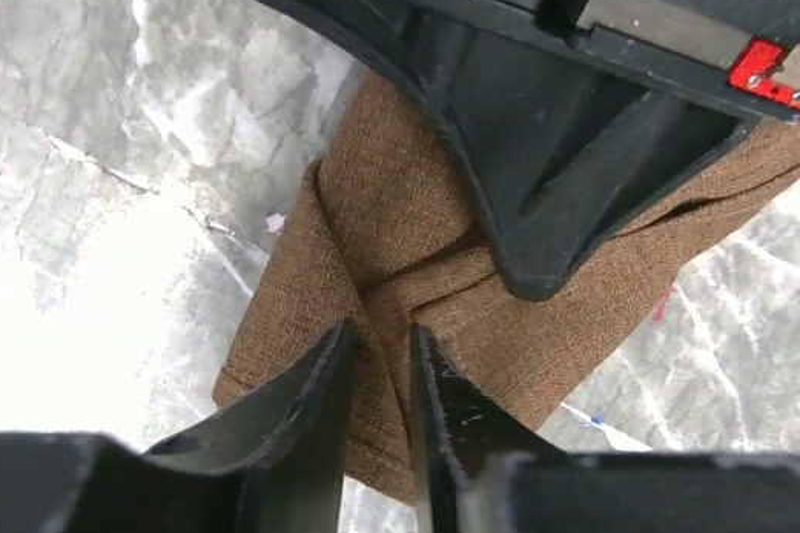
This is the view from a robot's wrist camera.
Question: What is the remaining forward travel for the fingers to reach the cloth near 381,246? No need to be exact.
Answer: About 0.03m.

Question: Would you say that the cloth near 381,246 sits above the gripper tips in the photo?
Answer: Yes.

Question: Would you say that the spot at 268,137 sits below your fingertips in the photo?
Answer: No.

